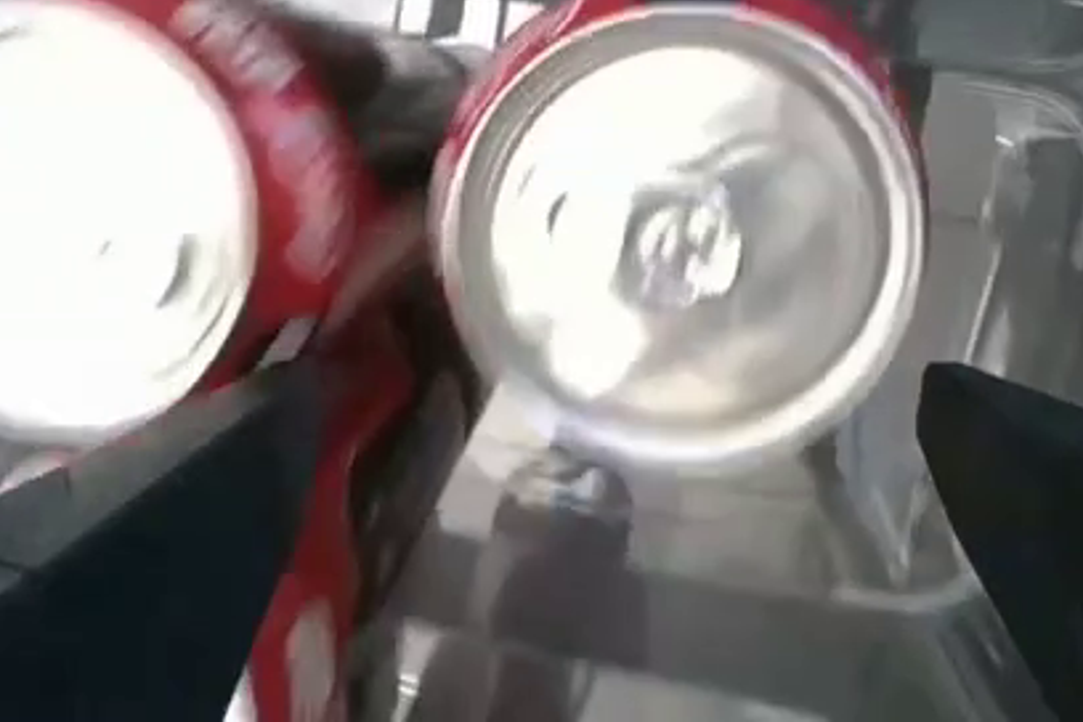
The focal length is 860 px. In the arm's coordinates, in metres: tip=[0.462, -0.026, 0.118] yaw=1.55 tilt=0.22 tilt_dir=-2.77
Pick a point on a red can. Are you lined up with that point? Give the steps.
Red can: pixel (680, 245)
Going straight down, the gripper lands at: (636, 401)
Error right in the image ≈ 0.005 m
Error up in the image ≈ 0.022 m
Image right, in the arm's axes = (cos(yaw), sin(yaw)) = (cos(1.55), sin(1.55)) = (0.021, 1.000)
Image up, in the arm's axes = (-sin(yaw), cos(yaw)) = (-1.000, 0.021)
Move = error right × image right + error up × image up = 0.005 × (0.021, 1.000) + 0.022 × (-1.000, 0.021) = (-0.022, 0.005) m
Target = tip + move = (0.462, -0.026) + (-0.022, 0.005) = (0.440, -0.021) m
Distance to move = √((-0.022)² + 0.005²) = 0.023 m
Lined up (within 0.02 m)? 0.023 ≥ 0.02, so no
